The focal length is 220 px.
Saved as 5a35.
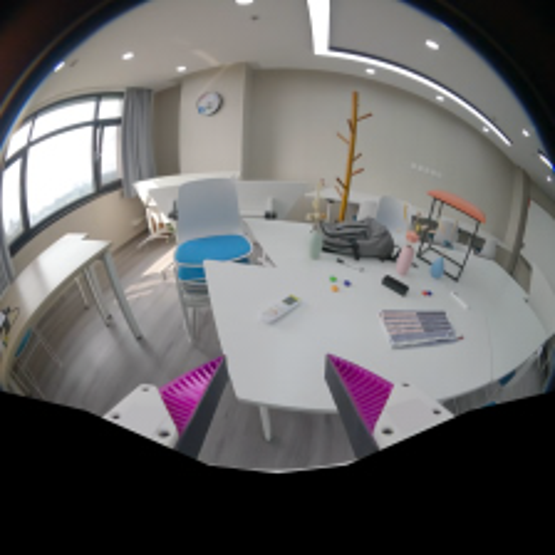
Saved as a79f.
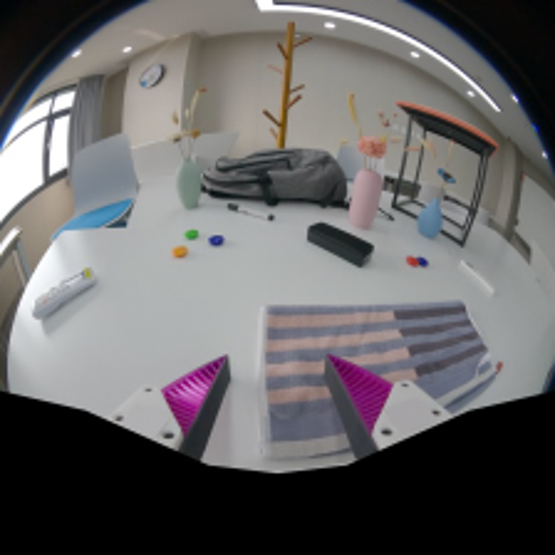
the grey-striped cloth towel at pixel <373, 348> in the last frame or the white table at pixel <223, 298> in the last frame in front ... grey-striped cloth towel
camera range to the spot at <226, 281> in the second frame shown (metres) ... 0.32
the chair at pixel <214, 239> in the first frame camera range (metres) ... 1.35
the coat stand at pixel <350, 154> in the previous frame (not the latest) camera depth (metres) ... 1.34
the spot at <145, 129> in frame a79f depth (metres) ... 1.75
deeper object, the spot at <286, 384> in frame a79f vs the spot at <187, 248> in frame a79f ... spot at <187, 248> in frame a79f
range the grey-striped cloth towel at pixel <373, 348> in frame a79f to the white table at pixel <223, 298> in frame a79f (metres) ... 0.20
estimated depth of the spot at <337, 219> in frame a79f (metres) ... 0.57
